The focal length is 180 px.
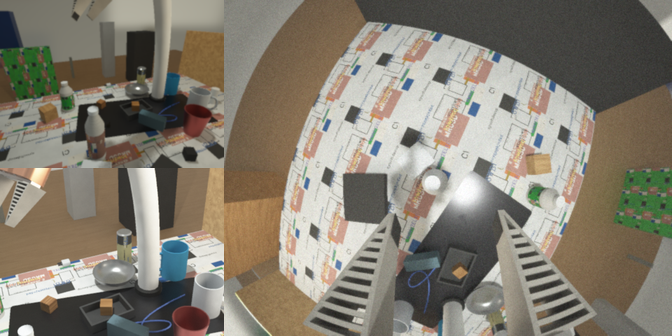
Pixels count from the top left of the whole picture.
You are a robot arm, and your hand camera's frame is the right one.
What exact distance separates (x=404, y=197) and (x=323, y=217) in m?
0.347

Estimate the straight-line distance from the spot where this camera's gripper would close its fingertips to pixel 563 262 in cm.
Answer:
203.7

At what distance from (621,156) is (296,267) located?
309.5cm

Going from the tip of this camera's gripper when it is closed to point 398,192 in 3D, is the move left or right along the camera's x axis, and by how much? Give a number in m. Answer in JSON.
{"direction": "left", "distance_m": 0.155}

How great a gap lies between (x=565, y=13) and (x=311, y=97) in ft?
7.380

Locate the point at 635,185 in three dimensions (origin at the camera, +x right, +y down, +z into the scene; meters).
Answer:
(2.219, 0.212, 1.219)

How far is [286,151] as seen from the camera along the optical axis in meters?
1.444

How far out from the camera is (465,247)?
1.708 feet

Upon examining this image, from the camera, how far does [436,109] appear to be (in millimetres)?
537

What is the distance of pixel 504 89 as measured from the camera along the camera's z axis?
54.0cm

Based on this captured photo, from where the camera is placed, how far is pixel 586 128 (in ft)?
1.757

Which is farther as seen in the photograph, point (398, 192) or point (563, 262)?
point (563, 262)

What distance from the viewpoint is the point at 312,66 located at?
1482mm

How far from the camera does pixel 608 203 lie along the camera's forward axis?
4.651ft

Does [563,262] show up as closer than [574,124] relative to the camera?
No

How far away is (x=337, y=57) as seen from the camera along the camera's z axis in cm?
148.2

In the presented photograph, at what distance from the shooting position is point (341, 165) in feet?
1.742

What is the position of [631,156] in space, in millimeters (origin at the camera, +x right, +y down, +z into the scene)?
(2486, -147, 1437)

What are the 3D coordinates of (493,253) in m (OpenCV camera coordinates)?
(0.149, 0.283, 0.520)

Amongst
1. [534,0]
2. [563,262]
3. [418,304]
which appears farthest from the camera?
[563,262]

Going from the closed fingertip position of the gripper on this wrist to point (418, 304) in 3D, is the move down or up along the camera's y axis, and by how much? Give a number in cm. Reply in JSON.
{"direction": "down", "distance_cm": 47.4}

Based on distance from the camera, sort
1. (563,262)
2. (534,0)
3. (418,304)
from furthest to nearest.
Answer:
1. (563,262)
2. (418,304)
3. (534,0)

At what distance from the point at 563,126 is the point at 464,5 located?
535mm

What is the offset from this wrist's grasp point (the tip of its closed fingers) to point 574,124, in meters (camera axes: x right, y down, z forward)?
(0.482, -0.197, 0.429)

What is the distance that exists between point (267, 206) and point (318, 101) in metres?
1.333

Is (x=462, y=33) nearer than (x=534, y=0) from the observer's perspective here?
No

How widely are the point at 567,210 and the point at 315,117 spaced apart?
1.027m
